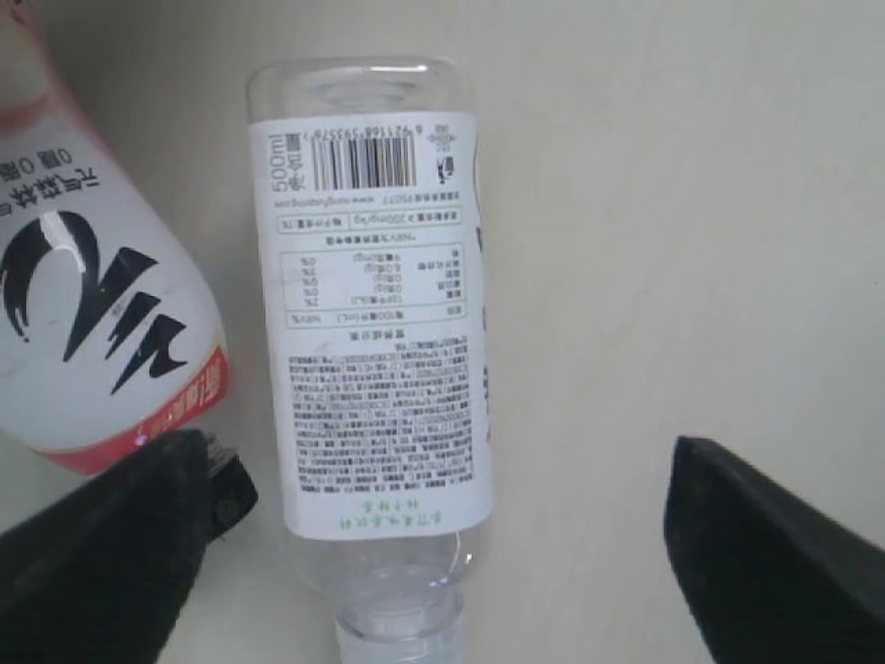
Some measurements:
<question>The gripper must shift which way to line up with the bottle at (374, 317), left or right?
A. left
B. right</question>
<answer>A</answer>
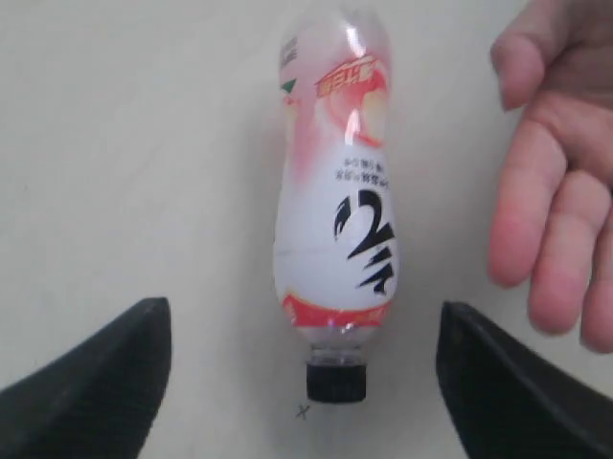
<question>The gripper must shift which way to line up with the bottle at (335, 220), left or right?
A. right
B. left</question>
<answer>A</answer>
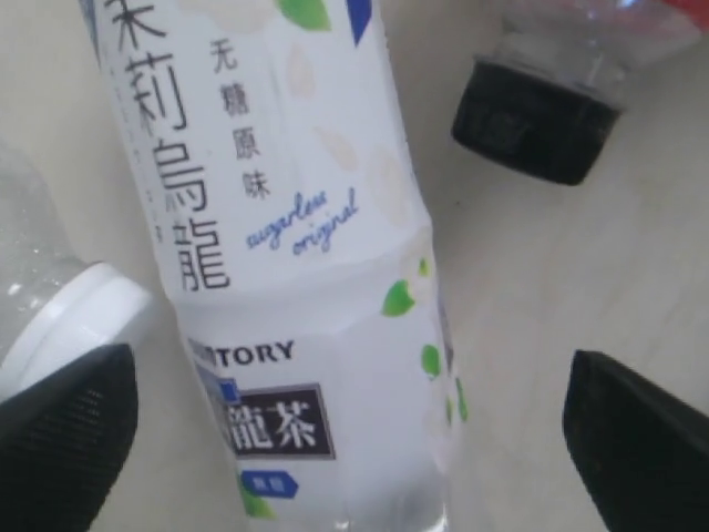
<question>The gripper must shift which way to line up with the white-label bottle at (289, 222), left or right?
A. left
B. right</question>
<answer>A</answer>
